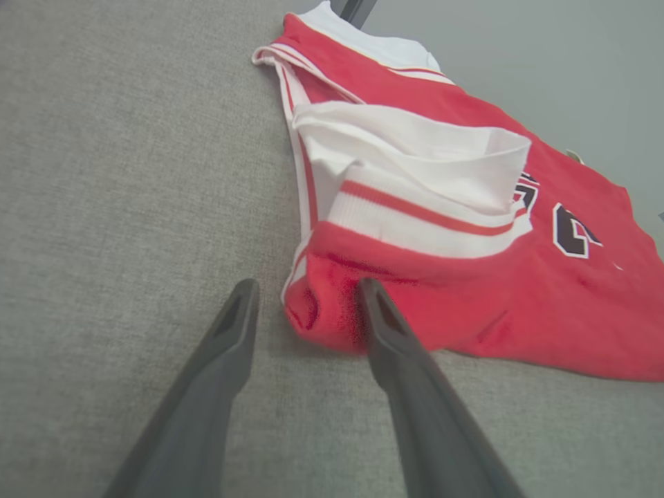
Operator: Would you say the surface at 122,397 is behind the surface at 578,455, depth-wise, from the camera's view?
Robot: no
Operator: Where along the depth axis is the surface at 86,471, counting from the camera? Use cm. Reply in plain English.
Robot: I'd say 7.9 cm.
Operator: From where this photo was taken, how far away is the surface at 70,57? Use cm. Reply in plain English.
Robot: Its depth is about 13.5 cm.
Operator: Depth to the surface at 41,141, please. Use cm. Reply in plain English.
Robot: Close to 11.2 cm.
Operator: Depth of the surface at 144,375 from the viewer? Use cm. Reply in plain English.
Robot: It's roughly 9.4 cm from the lens.
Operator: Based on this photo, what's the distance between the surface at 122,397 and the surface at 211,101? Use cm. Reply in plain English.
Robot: Approximately 13.2 cm.
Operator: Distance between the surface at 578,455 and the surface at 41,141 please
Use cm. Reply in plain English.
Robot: Approximately 27.0 cm.
